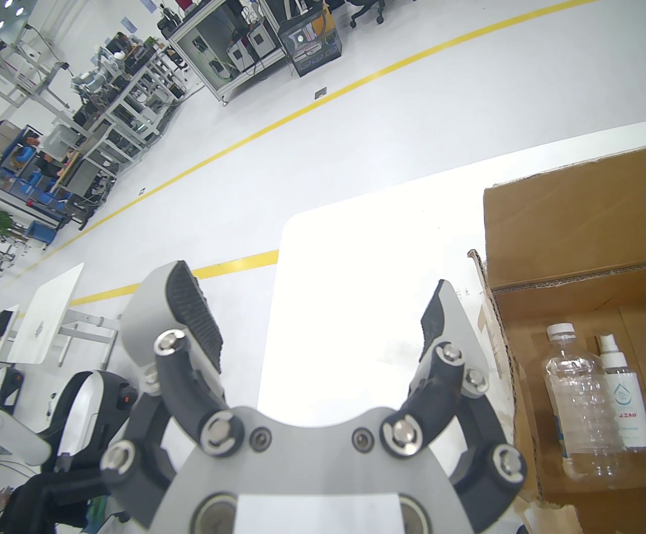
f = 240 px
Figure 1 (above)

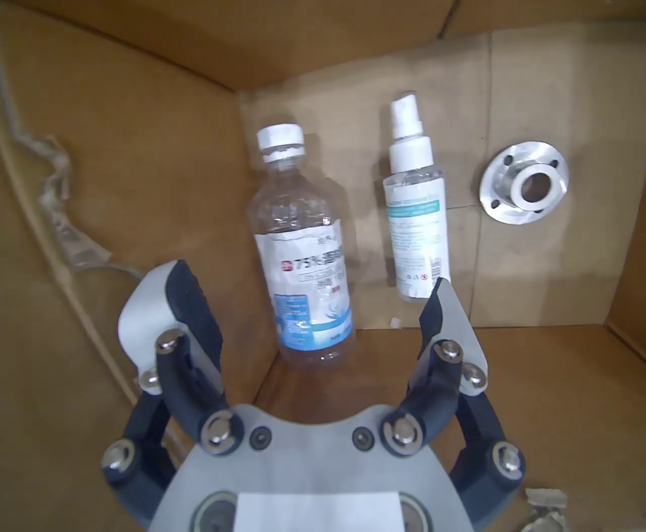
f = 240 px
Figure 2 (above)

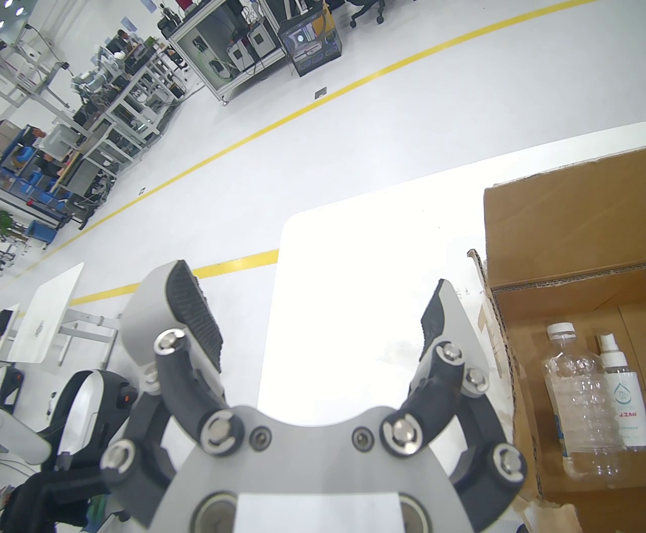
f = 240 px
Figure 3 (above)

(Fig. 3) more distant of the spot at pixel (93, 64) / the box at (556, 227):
the spot at pixel (93, 64)
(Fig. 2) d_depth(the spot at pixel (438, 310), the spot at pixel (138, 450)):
0.03 meters
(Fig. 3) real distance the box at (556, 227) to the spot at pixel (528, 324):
0.22 meters
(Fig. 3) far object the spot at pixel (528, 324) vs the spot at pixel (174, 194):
the spot at pixel (174, 194)
